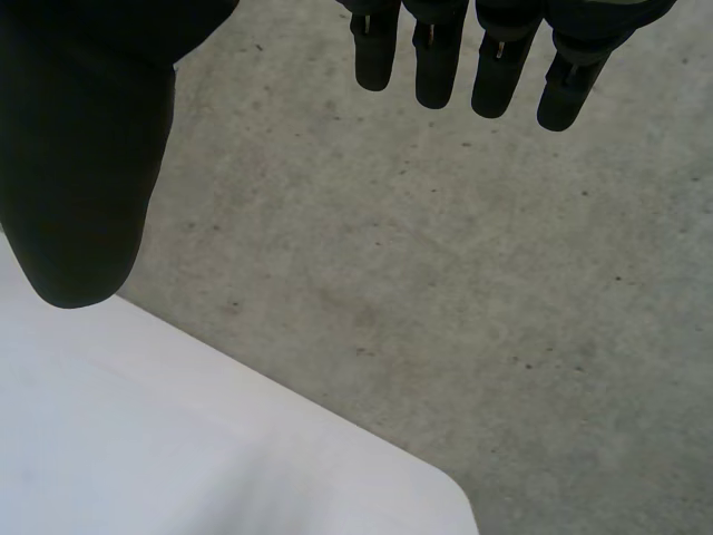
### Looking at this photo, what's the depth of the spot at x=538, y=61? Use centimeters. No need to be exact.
Approx. 60 cm

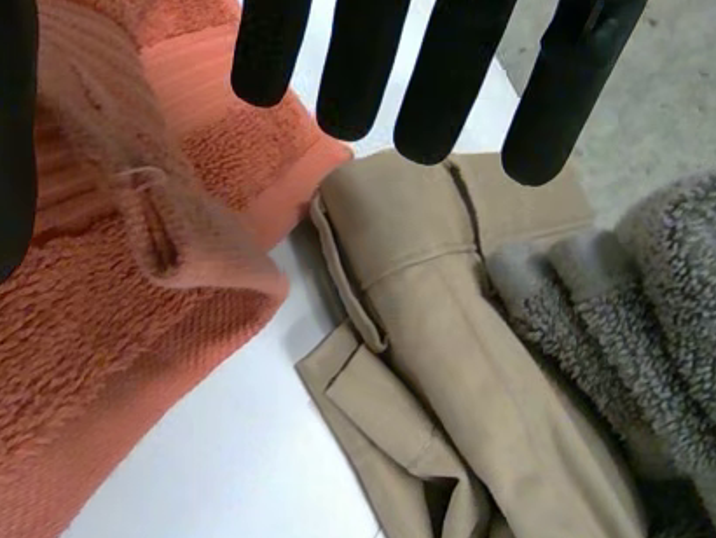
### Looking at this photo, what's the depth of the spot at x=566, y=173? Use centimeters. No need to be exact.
Approx. 32 cm

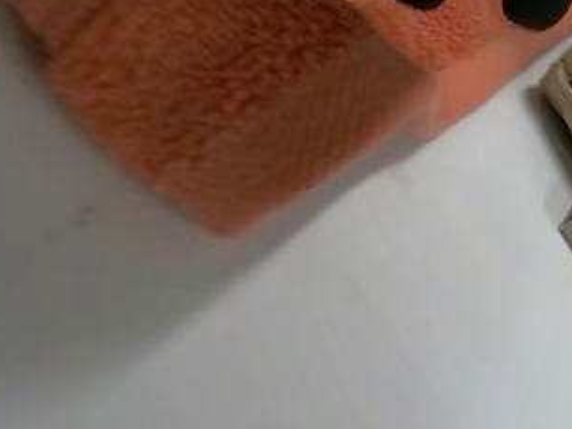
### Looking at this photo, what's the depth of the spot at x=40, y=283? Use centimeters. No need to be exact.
Approx. 12 cm

